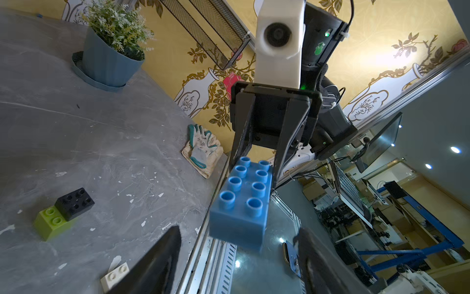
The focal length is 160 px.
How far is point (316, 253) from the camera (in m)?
0.074
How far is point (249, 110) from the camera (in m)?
0.164
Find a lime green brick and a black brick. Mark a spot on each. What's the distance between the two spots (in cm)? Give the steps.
Lime green brick: pixel (49, 221), depth ≈ 22.9 cm
Black brick: pixel (75, 202), depth ≈ 24.5 cm
Difference across the image ≈ 2.8 cm
Depth difference = 24.5 - 22.9 = 1.6 cm
Total distance = √(difference across the image² + depth difference²) = √(2.8² + 1.6²) = 3.2 cm
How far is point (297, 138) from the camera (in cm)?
17.7
